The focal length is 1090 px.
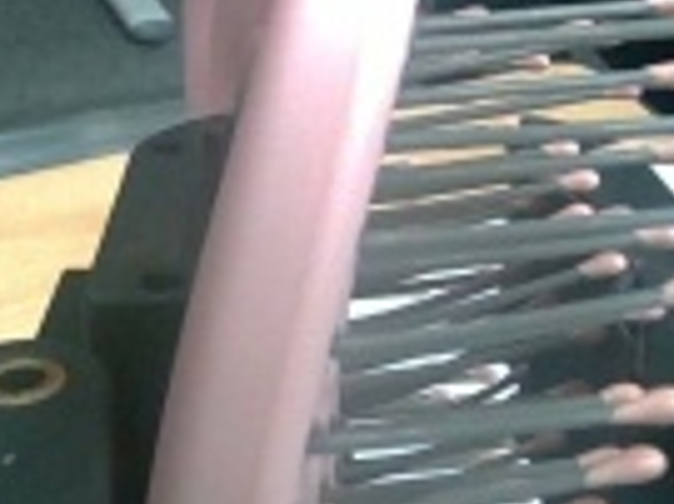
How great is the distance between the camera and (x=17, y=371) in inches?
3.01

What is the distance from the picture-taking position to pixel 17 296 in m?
0.36

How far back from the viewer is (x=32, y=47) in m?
1.44

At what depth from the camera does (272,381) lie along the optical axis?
0.211 feet

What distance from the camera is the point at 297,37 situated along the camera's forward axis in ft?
0.21

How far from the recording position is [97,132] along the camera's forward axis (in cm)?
136.1

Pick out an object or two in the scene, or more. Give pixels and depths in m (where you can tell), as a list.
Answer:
- pink hairbrush (317, 227): 0.064 m
- bristles (566, 102)

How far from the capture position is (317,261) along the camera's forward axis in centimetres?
6.4

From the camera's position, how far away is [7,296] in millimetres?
358
